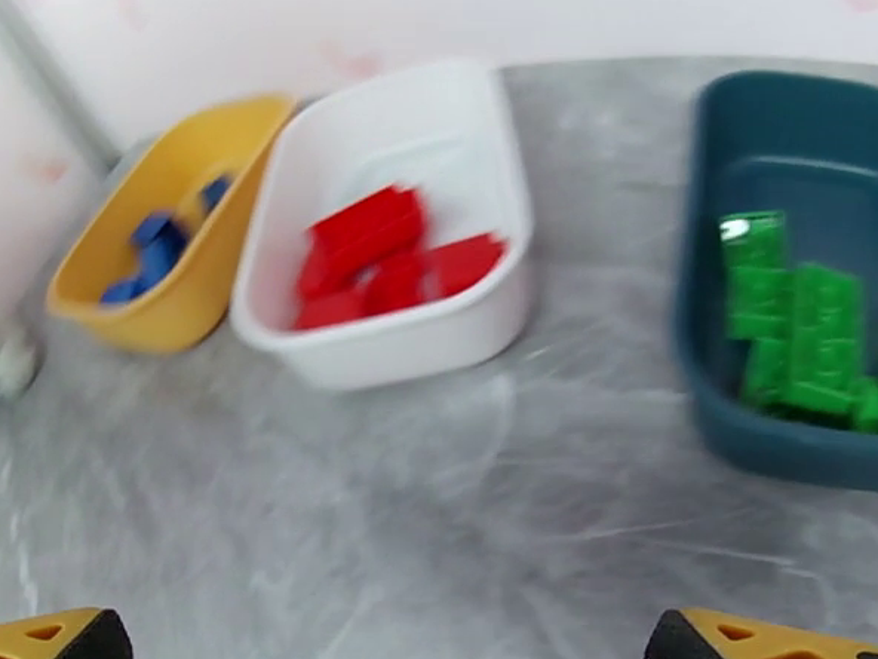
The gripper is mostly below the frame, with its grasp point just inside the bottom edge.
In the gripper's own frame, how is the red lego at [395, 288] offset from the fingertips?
5mm right, 50mm down, 272mm forward
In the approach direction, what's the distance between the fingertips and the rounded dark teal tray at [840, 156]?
260mm
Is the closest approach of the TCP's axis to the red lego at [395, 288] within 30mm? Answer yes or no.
no
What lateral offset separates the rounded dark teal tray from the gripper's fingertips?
287mm right
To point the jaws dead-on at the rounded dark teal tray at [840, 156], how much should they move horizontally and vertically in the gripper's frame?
287mm right, 53mm up
